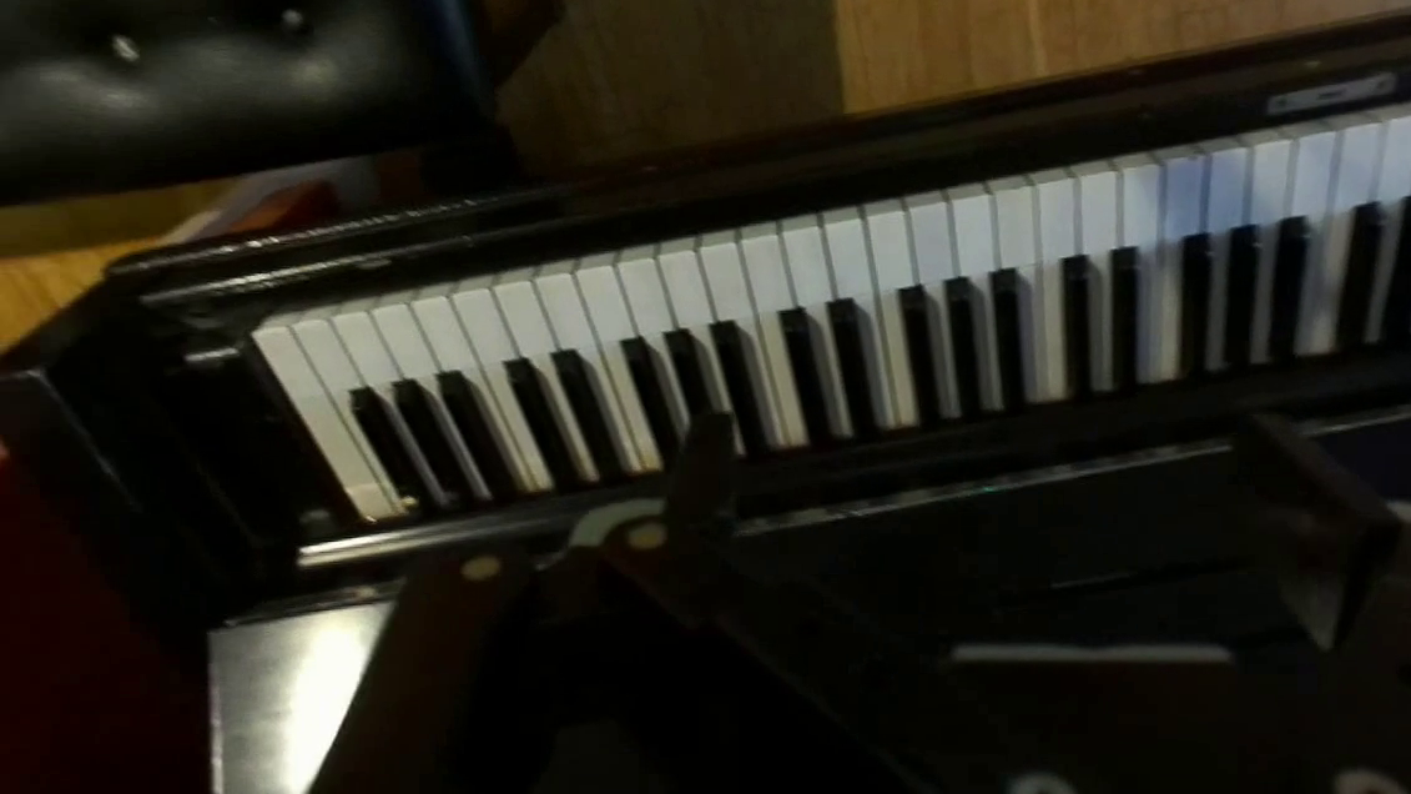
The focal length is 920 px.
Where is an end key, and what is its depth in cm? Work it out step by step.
Location: (318, 406)
Opposite edges: (266, 324), (379, 510)
Size in the image = √((379 - 266)² + (510 - 324)²) = 218 px
Real size ≈ 13.8 cm
Depth = focal length × real size / size in the image = 920 × 13.8 / 218 = 58.2 cm
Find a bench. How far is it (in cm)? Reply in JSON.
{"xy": [212, 31], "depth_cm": 69.4}
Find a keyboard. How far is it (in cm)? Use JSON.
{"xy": [940, 271], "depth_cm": 52.1}
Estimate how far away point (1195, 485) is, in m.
0.54
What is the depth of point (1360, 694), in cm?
7.9
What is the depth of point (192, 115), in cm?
72.6
